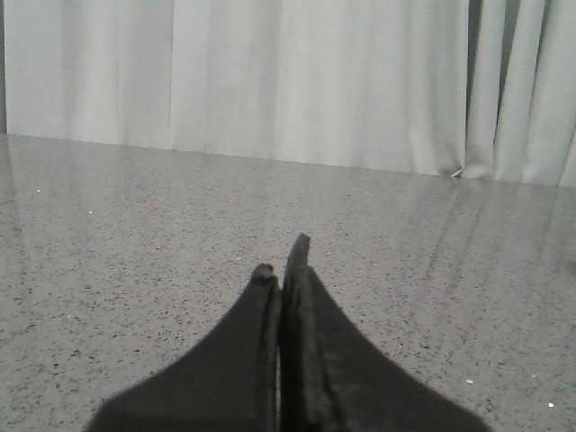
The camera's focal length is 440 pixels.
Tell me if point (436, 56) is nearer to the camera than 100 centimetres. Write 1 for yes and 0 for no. 1
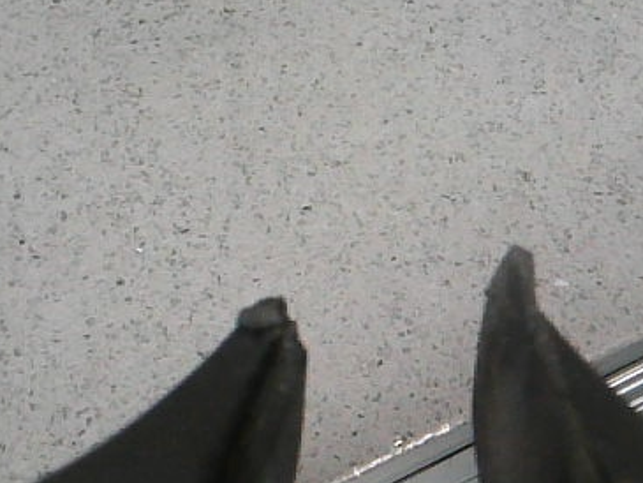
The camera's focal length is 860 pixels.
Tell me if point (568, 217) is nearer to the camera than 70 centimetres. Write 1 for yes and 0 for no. 1
